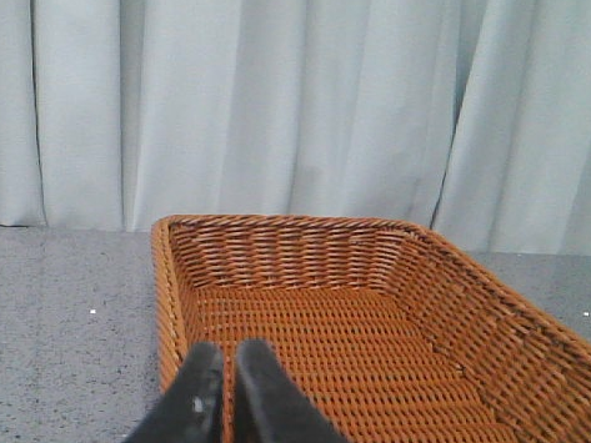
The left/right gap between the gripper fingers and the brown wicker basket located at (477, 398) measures 160 millimetres to the right.
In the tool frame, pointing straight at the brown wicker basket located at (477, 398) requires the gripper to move down.
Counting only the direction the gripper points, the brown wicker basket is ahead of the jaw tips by 228 millimetres.
